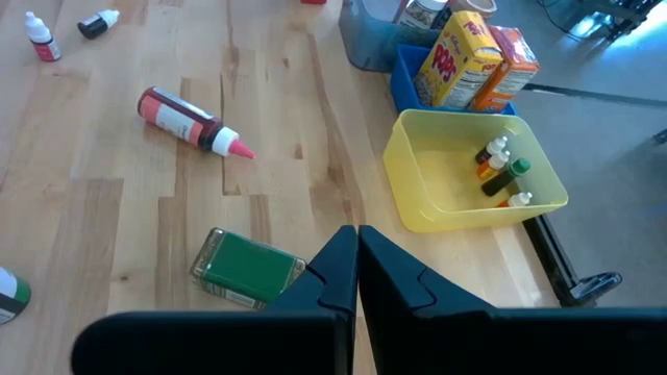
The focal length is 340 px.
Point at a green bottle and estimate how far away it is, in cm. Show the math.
Pixel: (248, 270)
Edge pixels: (235, 301), (258, 241)
Size in pixels = sqrt((258 - 235)**2 + (301 - 241)**2) = 64 px
Actual size ~ 4.8 cm
Depth = focal length * actual size / size in pixels = 340 * 4.8 / 64 = 25.5 cm
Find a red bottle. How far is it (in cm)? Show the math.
Pixel: (193, 120)
Edge pixels: (140, 98), (254, 155)
Size in pixels = sqrt((254 - 140)**2 + (155 - 98)**2) = 127 px
Actual size ~ 12.0 cm
Depth = focal length * actual size / size in pixels = 340 * 12.0 / 127 = 32.1 cm
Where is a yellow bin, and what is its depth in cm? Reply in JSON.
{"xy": [474, 172], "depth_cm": 44.6}
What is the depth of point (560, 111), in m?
1.837
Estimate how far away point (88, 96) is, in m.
0.344
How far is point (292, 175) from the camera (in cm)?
36.5
